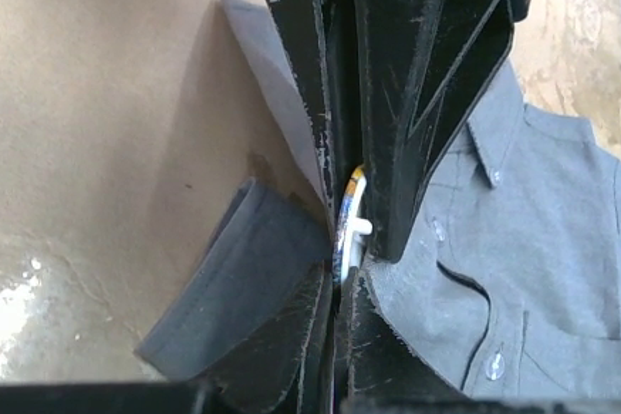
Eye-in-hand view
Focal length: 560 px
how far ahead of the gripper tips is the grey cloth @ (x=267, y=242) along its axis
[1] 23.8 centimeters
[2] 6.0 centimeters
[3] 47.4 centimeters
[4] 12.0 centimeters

2

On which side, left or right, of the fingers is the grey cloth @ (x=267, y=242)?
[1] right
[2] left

2

